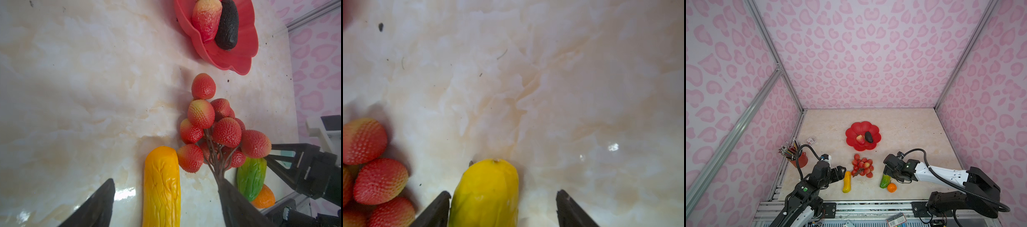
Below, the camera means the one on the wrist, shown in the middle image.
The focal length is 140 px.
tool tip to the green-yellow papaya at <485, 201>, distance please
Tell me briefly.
roughly 1.4 cm

